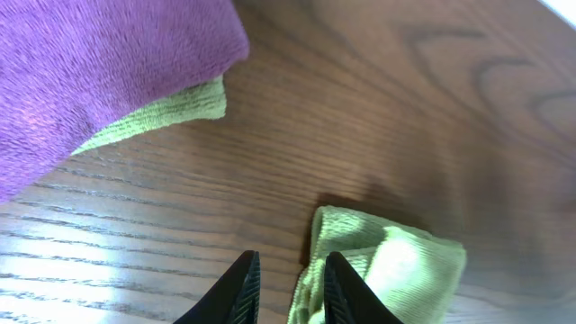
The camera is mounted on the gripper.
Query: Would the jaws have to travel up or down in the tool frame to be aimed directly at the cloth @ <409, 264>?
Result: down
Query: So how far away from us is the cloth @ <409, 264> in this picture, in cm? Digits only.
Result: 21.3
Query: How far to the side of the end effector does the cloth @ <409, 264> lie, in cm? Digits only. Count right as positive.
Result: 8.7
